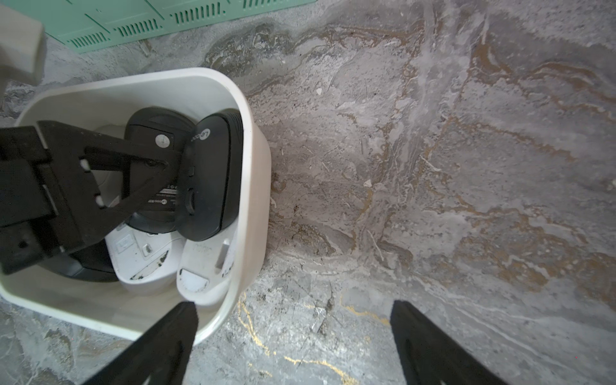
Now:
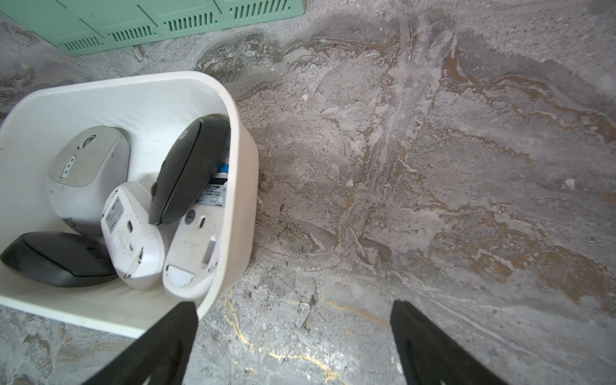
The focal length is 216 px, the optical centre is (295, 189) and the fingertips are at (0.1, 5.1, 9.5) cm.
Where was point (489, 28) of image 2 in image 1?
[526, 9]
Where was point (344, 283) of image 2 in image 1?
[361, 288]
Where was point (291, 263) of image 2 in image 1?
[305, 267]
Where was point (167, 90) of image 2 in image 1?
[175, 88]
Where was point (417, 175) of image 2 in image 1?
[441, 174]
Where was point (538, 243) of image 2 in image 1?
[579, 249]
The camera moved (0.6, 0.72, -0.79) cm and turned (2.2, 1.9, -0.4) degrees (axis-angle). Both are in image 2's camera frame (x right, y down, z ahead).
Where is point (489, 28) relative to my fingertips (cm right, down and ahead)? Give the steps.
In image 1: (526, 9)
Lens distortion: small
Without the rotation = (526, 9) rotated by (-2.2, -1.9, 0.4) degrees = (506, 30)
Disparity in x = 506 - 489 = 17 px
Pixels from centre = 506 - 295 = 211 px
Depth = (focal length × move right - pixels from centre × move ahead) / disparity = (216 × 0.6 - 211 × (-0.79)) / 17 = (129.6 - (-166.69)) / 17 = 296.29 / 17 = 17.4 cm
Right of the camera ≈ 15.7 cm
Down from the camera ≈ -12.1 cm
Offset = (right, down, depth) - fingertips = (15.7, -12.1, 17.4) - (0.1, 5.1, 9.5) = (15.6, -17.2, 7.9) cm
Between the fingers? no
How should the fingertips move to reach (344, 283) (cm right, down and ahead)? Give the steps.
In image 1: (361, 288)
Lens distortion: small
Without the rotation = (361, 288) rotated by (-2.2, -1.9, 0.4) degrees = (354, 298)
Disparity in y = 298 - 283 = 15 px
Pixels from centre = 298 - 189 = 109 px
Depth = (focal length × move down - pixels from centre × move ahead) / disparity = (216 × 0.72 - 109 × (-0.79)) / 15 = (155.52 - (-86.11)) / 15 = 241.63 / 15 = 16.1 cm
Right of the camera ≈ 3.6 cm
Down from the camera ≈ 6.6 cm
Offset = (right, down, depth) - fingertips = (3.6, 6.6, 16.1) - (0.1, 5.1, 9.5) = (3.5, 1.5, 6.6) cm
Between the fingers? no
